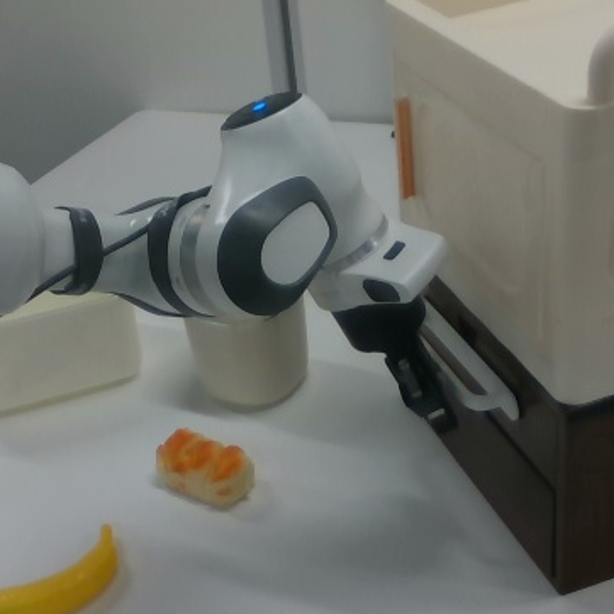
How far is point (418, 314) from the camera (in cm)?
87.3
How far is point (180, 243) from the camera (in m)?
0.773
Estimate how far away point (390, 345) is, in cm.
87.1
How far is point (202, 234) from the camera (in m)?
0.754
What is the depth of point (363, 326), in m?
0.863
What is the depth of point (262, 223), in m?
0.741
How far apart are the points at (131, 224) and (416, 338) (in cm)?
27.8
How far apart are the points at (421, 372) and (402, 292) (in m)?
0.117
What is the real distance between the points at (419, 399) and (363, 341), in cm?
6.8
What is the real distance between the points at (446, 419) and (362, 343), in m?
0.128
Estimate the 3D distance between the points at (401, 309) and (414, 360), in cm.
4.9
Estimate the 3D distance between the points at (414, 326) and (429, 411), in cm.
8.9
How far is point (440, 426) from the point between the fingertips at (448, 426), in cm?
2.2
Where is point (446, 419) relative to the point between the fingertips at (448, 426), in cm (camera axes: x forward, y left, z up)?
-2.2, 0.6, 0.8
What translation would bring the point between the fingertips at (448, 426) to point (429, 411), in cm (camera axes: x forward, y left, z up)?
-4.9, 2.6, 1.7
